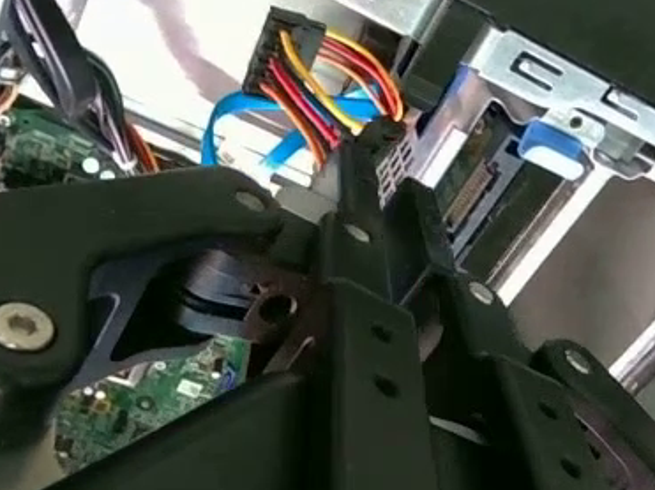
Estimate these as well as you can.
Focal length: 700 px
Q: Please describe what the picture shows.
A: The picture shows a black robotic gripper positioned over the interior of an electronic device containing green circuit boards, coloured wires and metal framework.
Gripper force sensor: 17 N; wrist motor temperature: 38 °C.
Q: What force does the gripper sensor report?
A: The gripper force sensor reports 17 N.
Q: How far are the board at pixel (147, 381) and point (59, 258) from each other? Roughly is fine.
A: 35 cm.
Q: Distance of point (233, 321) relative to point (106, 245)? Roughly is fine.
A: 3 cm.
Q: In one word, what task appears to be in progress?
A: Disassembly
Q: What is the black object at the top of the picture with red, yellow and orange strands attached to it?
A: It is a black plastic cable connector.
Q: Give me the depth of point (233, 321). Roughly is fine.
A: 12 cm.
